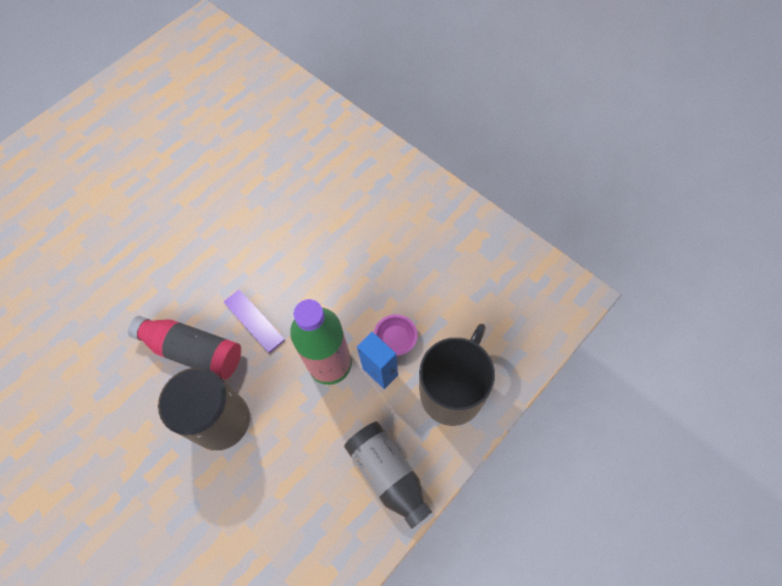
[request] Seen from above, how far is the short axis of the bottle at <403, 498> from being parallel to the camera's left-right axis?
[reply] 32 deg.
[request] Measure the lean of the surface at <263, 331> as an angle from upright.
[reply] 89 deg.
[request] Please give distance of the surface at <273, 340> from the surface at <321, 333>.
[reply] 7 inches.
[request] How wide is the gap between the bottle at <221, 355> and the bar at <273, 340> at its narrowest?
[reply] 1 inch.
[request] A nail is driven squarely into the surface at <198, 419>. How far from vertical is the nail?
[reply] 1 deg.
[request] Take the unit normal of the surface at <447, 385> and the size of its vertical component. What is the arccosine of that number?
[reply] 0 deg.
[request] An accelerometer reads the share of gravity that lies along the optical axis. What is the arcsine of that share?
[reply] 66 deg.
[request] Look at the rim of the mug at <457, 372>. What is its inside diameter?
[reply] 3 inches.
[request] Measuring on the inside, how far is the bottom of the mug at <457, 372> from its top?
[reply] 3 inches.
